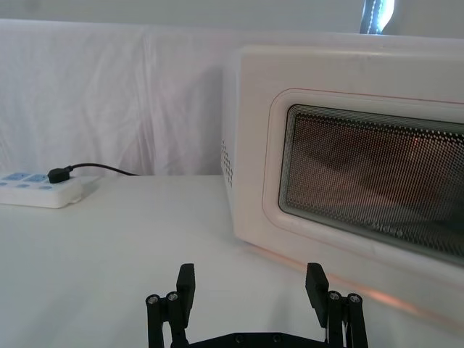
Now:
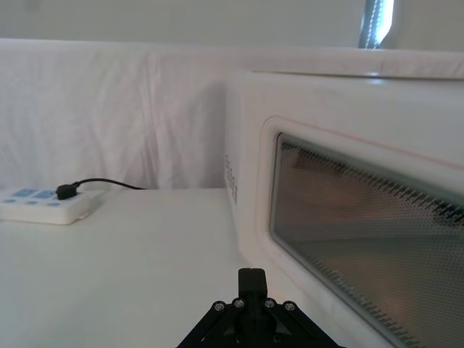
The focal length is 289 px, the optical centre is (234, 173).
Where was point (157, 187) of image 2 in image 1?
[153, 174]
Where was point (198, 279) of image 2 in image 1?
[191, 262]
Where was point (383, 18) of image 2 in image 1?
[384, 7]
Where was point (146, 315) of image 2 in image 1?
[137, 297]
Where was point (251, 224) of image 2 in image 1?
[247, 206]
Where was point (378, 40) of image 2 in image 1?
[379, 27]
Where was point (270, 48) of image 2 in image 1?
[269, 33]
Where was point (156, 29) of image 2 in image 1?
[153, 13]
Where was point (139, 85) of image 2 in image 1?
[134, 68]
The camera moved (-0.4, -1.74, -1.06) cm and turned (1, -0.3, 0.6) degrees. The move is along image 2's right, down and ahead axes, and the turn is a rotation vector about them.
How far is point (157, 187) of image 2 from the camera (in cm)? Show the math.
In image 1: (153, 174)
Lens distortion: small
With the camera's turn undone = (153, 174) rotated by (-1, 0.3, -0.6) degrees = (155, 180)
Parallax in y = 180 - 187 = -7 px, too small to triangulate
Estimated depth ~ 70.8 cm
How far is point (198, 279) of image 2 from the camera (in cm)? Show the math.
In image 1: (191, 262)
Lens distortion: small
With the camera's turn undone = (191, 262) rotated by (-1, 0.3, -0.6) degrees = (193, 268)
Parallax in y = 268 - 279 = -11 px
Pixels from centre = 268 - 173 = 95 px
Depth = (focal length * move down - pixels from centre * move ahead) / parallax = (289 * (-1.74) - 95 * (-1.06)) / (-11) = (-502.86 - (-100.7)) / (-11) = -402.16 / (-11) = 36.6 cm
